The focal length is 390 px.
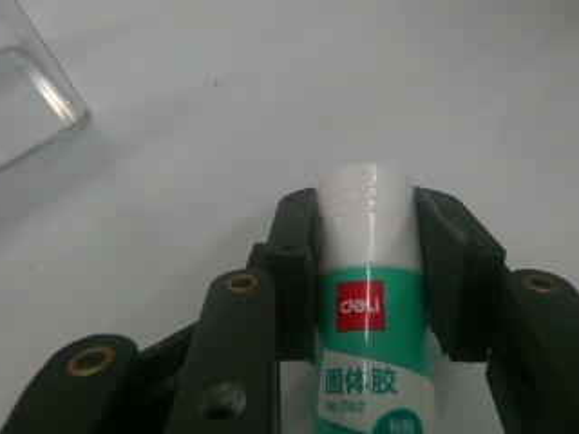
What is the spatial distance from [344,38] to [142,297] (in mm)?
127

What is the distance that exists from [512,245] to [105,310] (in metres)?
0.12

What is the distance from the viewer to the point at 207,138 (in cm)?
13.9

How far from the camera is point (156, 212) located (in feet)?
0.41

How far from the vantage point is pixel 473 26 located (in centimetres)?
16.4

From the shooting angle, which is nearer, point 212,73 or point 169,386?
point 169,386

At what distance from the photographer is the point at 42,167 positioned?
0.14 m

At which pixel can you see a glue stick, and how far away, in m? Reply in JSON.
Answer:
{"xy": [370, 299], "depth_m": 0.072}

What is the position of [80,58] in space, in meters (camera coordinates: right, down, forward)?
(-0.082, -0.063, 0.162)

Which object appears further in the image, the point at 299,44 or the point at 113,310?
the point at 299,44

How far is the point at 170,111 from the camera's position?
0.479ft

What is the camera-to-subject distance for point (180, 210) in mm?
125

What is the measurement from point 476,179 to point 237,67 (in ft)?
0.33

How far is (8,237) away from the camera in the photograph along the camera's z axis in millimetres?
123

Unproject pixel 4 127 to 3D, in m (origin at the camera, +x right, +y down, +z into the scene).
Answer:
(-0.097, -0.031, 0.143)

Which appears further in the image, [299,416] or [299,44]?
[299,44]

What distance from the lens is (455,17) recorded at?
0.549 ft

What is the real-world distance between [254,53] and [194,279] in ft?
0.32
